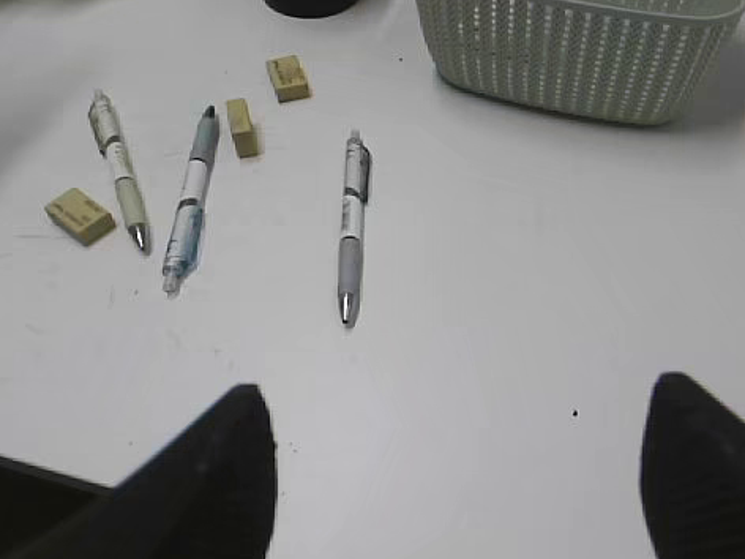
Operator: How much do I need to move up or down, in my own frame, to center the gripper on the basket at column 602, row 21? Tell me briefly.
Robot: I'd say 2.1 cm up.
Operator: With 58 cm more along my pointing direction, would I still be short of the basket at column 602, row 21?
Robot: No.
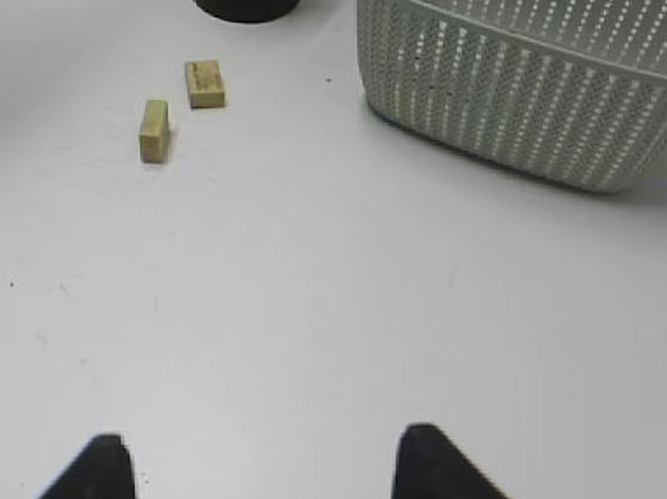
Operator: How much do I need to move up or down, in my own frame, to center the gripper on the basket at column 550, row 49? Tell me briefly.
Robot: I'd say 1.4 cm up.
Operator: With 20 cm more along my pointing direction, would I still be short of the basket?
Robot: Yes.
